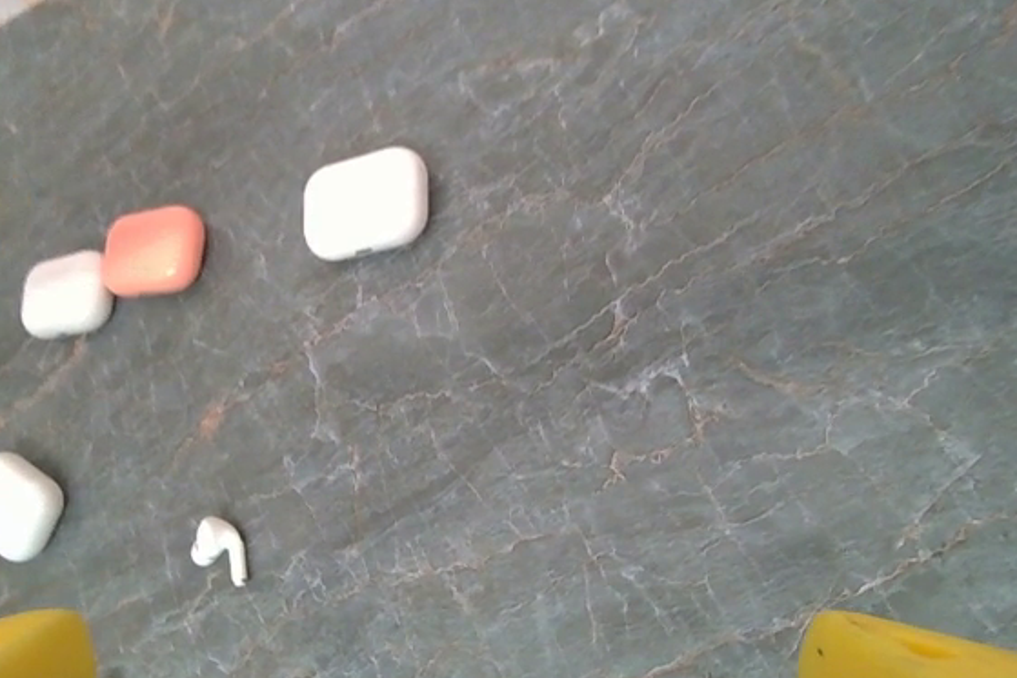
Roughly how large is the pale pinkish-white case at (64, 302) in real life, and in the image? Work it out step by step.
Physical span ≈ 4.4 cm
Edges: (54, 259), (73, 335)
Span in pixels = sqrt((73 - 54)^2 + (335 - 259)^2) = 78 px
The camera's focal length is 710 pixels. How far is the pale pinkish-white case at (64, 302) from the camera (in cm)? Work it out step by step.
Distance from the camera = focal length * physical span / span in pixels = 710 * 4.4 / 78 = 40.1 cm
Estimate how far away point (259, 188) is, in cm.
36.2
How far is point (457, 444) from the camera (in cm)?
28.0
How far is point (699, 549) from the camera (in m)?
0.234
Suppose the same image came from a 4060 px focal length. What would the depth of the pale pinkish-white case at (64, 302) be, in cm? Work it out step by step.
Distance from the camera = focal length * physical span / span in pixels = 4060 * 4.4 / 78 = 229.0 cm
